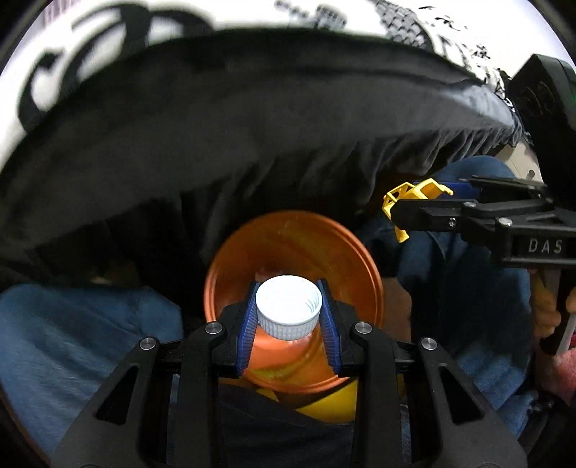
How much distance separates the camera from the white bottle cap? 96 millimeters
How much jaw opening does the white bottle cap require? 30 millimeters
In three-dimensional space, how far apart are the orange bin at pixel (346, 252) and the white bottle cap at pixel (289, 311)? 247 millimeters
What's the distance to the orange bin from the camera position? 328 millimeters
